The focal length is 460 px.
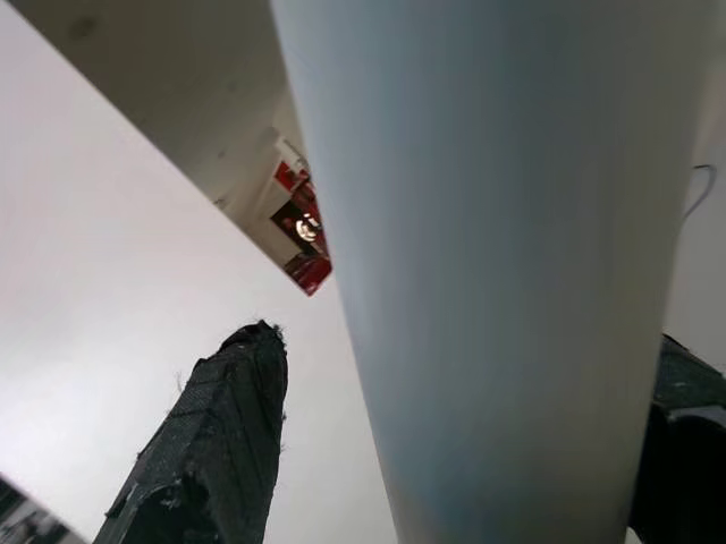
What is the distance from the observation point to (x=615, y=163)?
46 mm

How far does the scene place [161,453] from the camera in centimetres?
6.5

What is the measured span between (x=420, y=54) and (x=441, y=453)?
0.05 m

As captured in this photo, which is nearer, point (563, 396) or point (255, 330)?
point (563, 396)

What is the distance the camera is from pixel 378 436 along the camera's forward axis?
6.9 centimetres

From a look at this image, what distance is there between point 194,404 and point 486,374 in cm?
4.6

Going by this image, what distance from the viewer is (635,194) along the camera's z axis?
0.05 metres

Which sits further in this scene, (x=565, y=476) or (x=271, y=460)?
(x=271, y=460)

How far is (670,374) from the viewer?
6.4 centimetres

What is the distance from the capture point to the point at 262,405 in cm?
8.4

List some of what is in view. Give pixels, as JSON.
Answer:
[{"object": "leg", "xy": [499, 283]}]

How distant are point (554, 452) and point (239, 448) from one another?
0.152 ft

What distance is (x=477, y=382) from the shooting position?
0.180 feet

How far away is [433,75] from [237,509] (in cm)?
6.6

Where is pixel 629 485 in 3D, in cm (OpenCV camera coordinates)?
(3.7, 3.1, 6.5)

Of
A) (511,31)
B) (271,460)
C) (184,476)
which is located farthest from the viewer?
(271,460)

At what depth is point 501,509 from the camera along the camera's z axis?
0.202 ft

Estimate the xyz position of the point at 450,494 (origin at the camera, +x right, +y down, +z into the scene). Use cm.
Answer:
(1.2, 3.1, 6.3)
